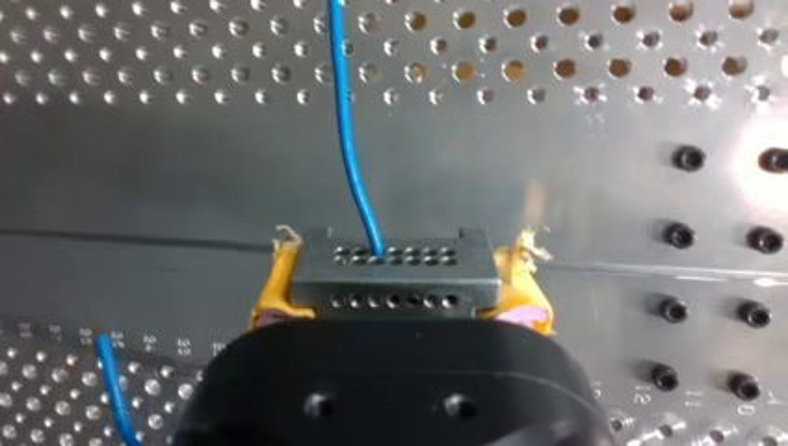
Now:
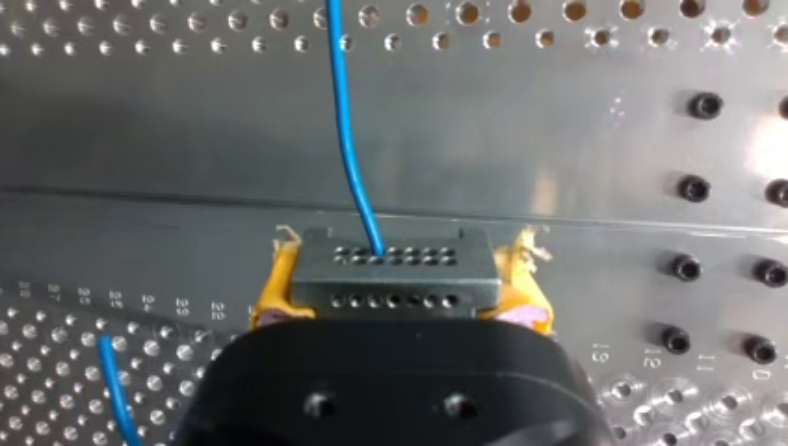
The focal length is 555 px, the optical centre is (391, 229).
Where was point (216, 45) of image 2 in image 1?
[220, 96]
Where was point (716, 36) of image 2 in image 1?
[698, 94]
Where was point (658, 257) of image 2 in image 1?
[647, 299]
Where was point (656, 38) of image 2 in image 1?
[642, 95]
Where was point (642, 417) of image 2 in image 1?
out of view
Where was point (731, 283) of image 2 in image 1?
[716, 324]
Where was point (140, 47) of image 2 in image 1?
[144, 97]
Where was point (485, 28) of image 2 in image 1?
[480, 85]
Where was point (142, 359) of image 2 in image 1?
[143, 398]
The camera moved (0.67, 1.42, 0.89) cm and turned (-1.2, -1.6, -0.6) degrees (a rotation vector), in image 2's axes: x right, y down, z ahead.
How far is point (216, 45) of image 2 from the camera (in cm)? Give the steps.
Match in image 1: (220, 96)
Lens distortion: small
With the camera's turn undone = (220, 96) rotated by (1.2, 1.6, 0.6) degrees = (237, 83)
Parallax in y = 83 - 45 = 38 px
Pixels from centre = 83 - 229 = -146 px
Depth = (focal length * move down - pixels from centre * move ahead) / parallax = (555 * 1.42 - (-146) * 0.89) / 38 = (788.1 - (-129.94)) / 38 = 918.04 / 38 = 24.2 cm
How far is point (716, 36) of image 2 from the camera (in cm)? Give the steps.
Match in image 1: (698, 94)
Lens distortion: small
With the camera's turn undone = (698, 94) rotated by (1.2, 1.6, 0.6) degrees = (722, 83)
Parallax in y = 83 - 36 = 47 px
Pixels from centre = 83 - 229 = -146 px
Depth = (focal length * move down - pixels from centre * move ahead) / parallax = (555 * 1.42 - (-146) * 0.89) / 47 = (788.1 - (-129.94)) / 47 = 918.04 / 47 = 19.5 cm
